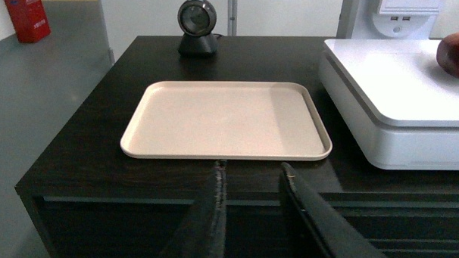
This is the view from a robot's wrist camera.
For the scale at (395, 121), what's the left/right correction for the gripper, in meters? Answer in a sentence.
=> The lateral shift required before the jaws line up with the scale at (395, 121) is 0.19 meters to the right.
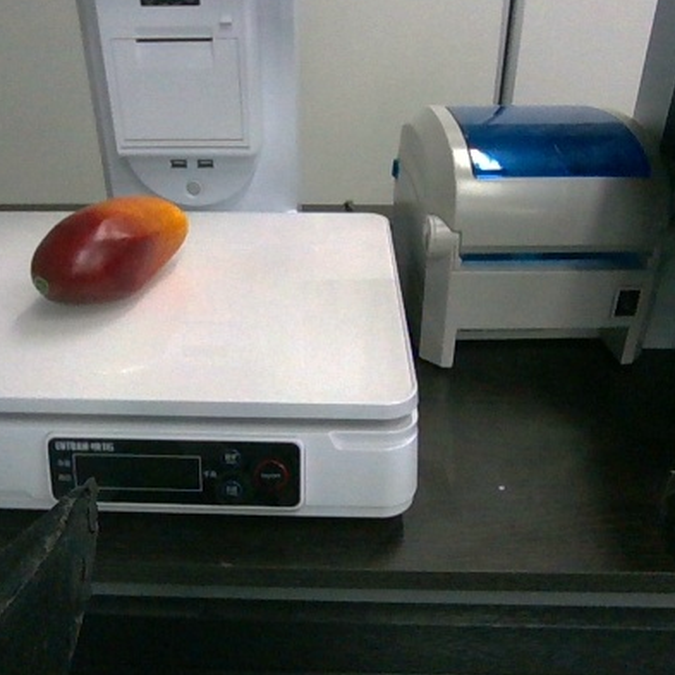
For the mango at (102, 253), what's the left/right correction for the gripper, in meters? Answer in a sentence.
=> The lateral shift required before the jaws line up with the mango at (102, 253) is 0.14 meters to the left.
